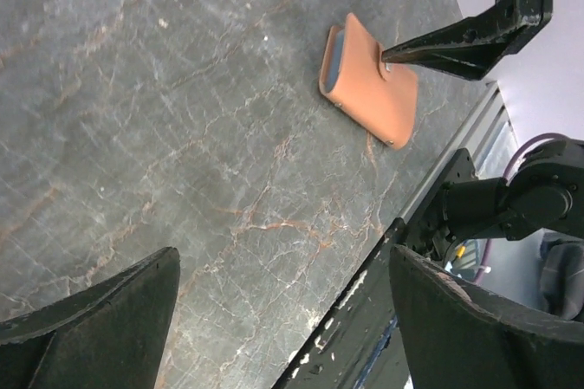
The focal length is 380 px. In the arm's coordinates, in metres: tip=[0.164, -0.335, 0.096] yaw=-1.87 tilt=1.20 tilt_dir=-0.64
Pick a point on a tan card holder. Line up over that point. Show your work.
Tan card holder: pixel (369, 87)
Spot straight below the gripper: (185, 264)
Error right in the picture ~ 0.144 m
Error up in the picture ~ 0.149 m
Picture right, in the arm's axes = (cos(yaw), sin(yaw)) = (cos(-1.87), sin(-1.87)) = (-0.295, -0.956)
Picture up, in the arm's axes = (-sin(yaw), cos(yaw)) = (0.956, -0.295)
Move = error right * picture right + error up * picture up = 0.144 * (-0.295, -0.956) + 0.149 * (0.956, -0.295) = (0.100, -0.182) m
New position = tip + move = (0.164, -0.335) + (0.100, -0.182) = (0.264, -0.517) m
Distance to move = sqrt(0.100**2 + (-0.182)**2) = 0.208 m
Already lined up (within 0.02 m)? 0.208 >= 0.02, so no
